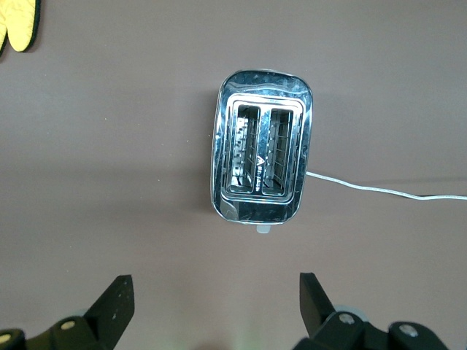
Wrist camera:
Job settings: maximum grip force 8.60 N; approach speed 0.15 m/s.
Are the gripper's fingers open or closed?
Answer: The gripper's fingers are open.
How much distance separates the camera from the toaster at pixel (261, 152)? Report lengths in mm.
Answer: 457 mm
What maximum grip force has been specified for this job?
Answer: 8.60 N
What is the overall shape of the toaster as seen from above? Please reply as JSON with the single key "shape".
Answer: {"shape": "rounded rectangle"}
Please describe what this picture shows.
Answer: A shiny metallic two-slot toaster with a white cord sits on a plain greyish surface, with two black gripper fingers at the bottom of the view and part of a yellow object in the top left corner.
